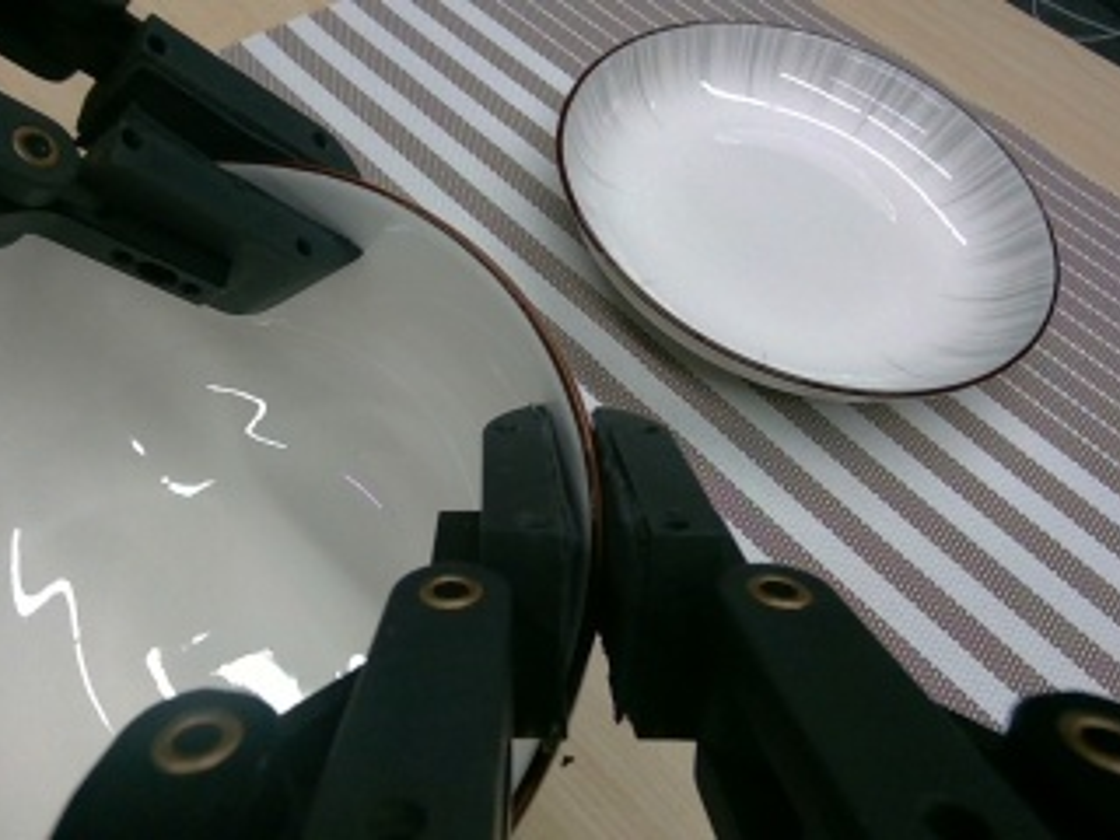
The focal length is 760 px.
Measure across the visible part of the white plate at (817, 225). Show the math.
Physical size ~ 17.8 cm
Edges: (571, 97), (1041, 332)
Apparent size = sqrt((1041 - 571)**2 + (332 - 97)**2) = 525 px
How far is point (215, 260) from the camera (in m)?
0.113
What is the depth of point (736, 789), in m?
0.064
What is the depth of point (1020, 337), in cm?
24.7
